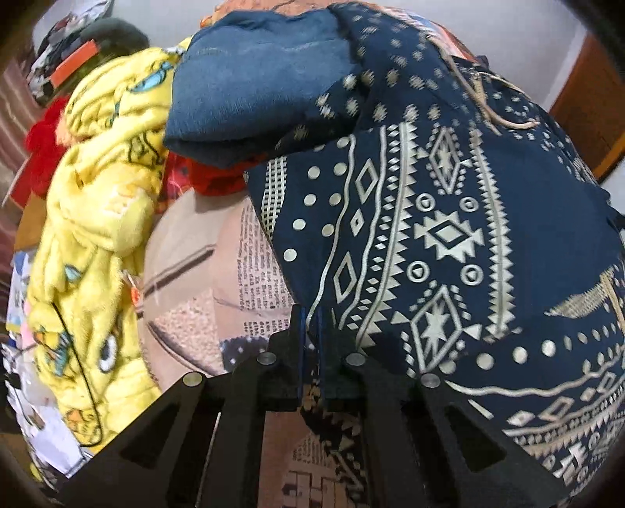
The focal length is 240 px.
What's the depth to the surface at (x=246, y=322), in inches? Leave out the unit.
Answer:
5.7
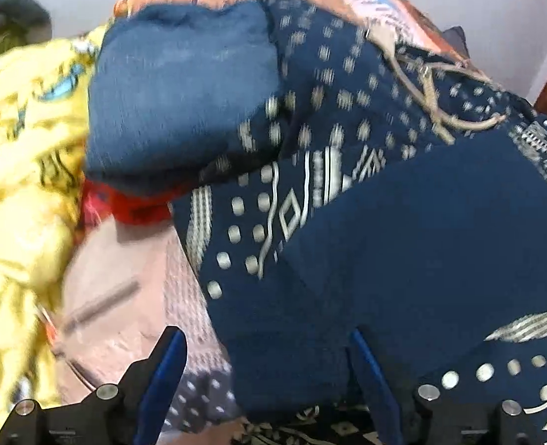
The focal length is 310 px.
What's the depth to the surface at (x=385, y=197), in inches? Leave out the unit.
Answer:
6.8
